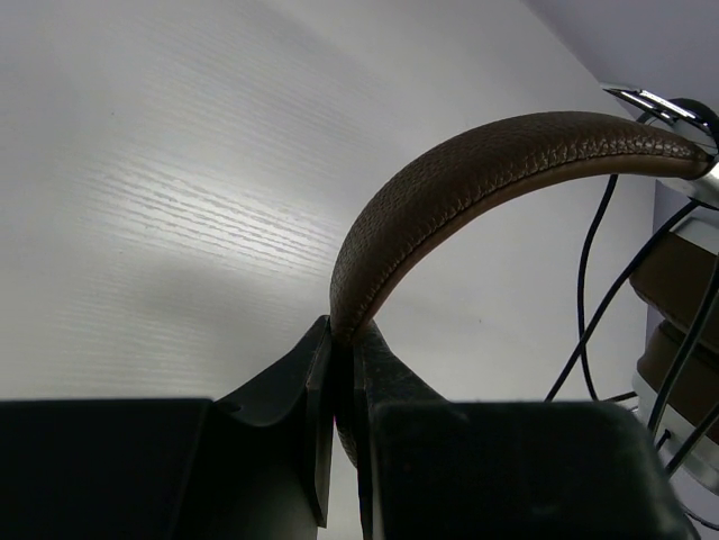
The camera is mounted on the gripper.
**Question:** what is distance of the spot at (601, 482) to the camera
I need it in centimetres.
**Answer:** About 3.0 centimetres from the camera.

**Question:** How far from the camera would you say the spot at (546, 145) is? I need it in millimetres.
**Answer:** Depth: 101 millimetres.

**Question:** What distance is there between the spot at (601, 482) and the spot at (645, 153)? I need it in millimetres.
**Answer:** They're about 98 millimetres apart.

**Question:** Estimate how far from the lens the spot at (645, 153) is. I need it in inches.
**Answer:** Around 4.0 inches.

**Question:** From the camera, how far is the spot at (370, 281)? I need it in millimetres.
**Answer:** Approximately 109 millimetres.

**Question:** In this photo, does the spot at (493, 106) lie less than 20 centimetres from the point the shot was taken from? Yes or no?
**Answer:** no

